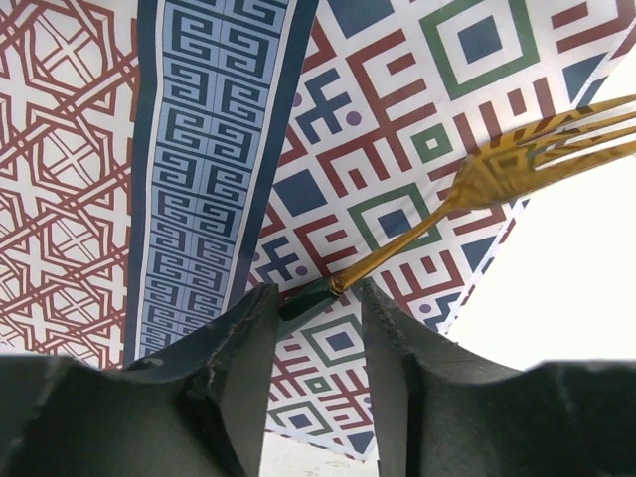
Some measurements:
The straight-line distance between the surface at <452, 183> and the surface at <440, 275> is 0.038 m.
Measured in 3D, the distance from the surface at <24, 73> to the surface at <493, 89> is 0.150 m.
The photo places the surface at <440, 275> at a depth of 0.148 m.
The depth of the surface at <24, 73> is 0.128 m.
